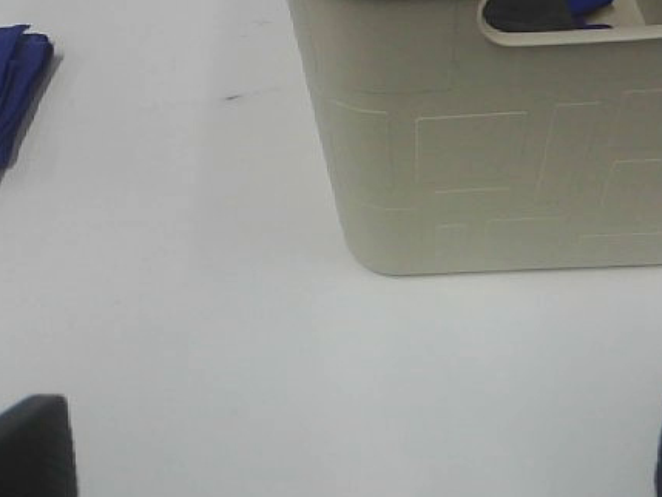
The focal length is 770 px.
The vector from the surface at <655, 110> to the surface at <516, 323> has a length of 13.8 cm.
The z-distance from the camera to the surface at <425, 223> is 38.5 cm.
Comparing how far the surface at <127, 10> and the surface at <516, 323> are from the camera, the nearer is the surface at <516, 323>.
Between the surface at <655, 110> and the surface at <628, 344>, the one closer to the camera is the surface at <655, 110>.
The image puts the surface at <213, 440> at a depth of 38.1 cm.
The range from the camera to the surface at <584, 368> is 38.6 cm.
